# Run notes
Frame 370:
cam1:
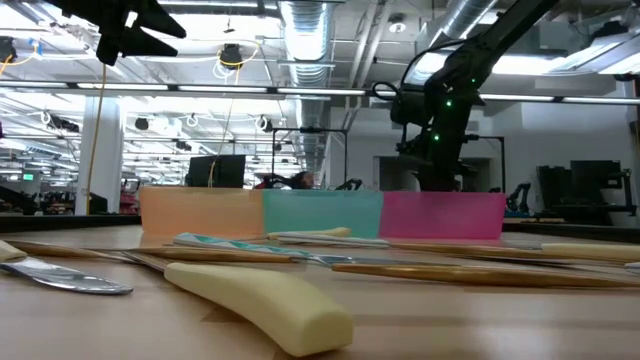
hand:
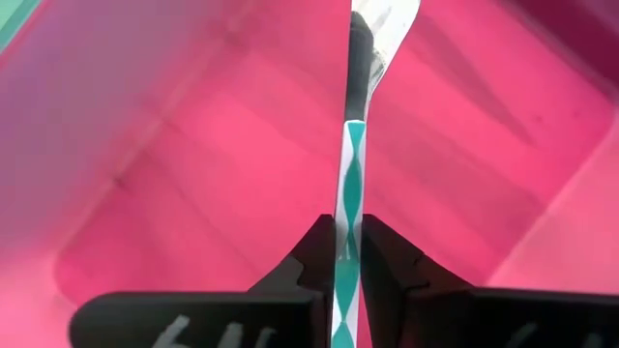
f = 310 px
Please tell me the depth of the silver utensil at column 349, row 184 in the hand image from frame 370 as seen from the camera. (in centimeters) 10 centimetres
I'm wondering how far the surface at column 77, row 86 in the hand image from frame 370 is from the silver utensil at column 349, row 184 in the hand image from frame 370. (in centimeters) 14 centimetres
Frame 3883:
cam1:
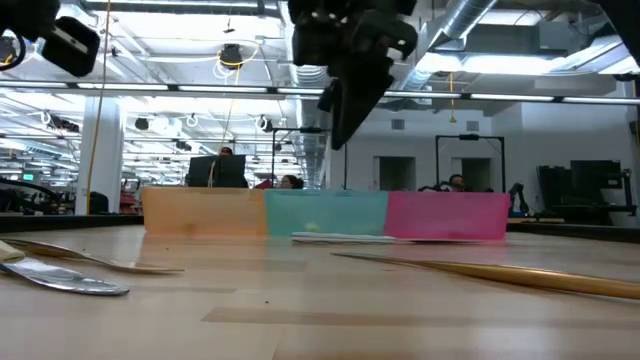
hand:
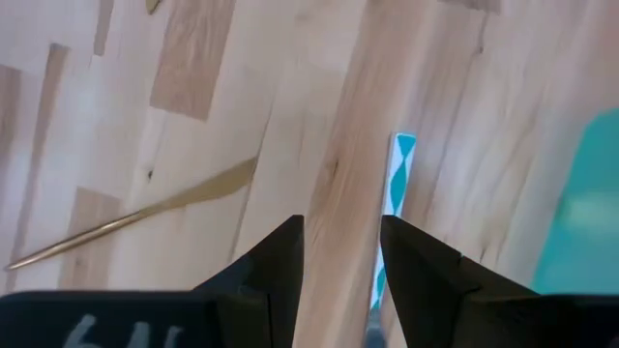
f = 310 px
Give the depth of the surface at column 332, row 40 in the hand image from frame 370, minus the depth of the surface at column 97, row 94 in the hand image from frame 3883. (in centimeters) -10 centimetres
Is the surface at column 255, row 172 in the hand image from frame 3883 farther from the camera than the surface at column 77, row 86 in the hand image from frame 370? yes
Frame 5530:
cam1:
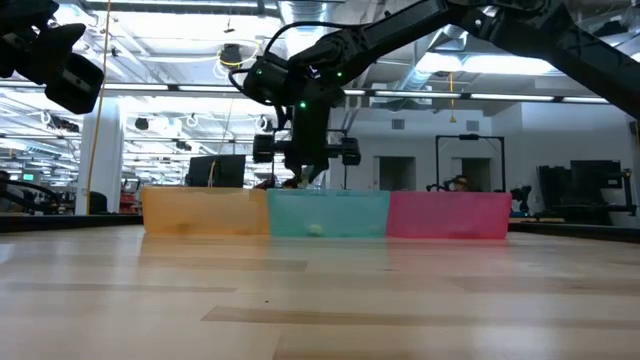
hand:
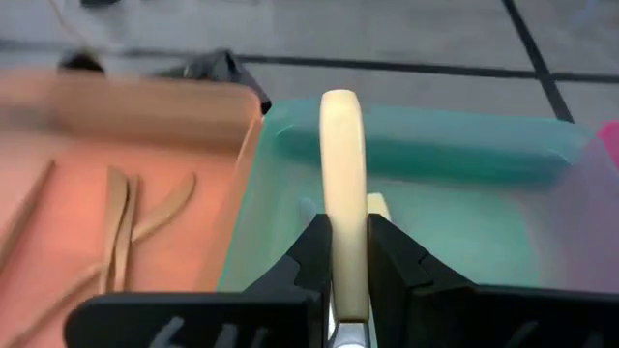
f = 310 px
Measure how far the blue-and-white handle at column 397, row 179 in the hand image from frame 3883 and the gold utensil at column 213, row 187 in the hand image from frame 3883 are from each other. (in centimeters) 13 centimetres
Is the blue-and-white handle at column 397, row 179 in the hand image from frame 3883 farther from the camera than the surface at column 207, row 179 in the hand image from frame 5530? no
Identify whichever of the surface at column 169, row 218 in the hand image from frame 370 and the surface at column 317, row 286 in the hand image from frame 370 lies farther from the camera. the surface at column 169, row 218 in the hand image from frame 370
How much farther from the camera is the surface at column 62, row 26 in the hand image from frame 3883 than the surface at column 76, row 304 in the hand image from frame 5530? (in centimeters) 21 centimetres
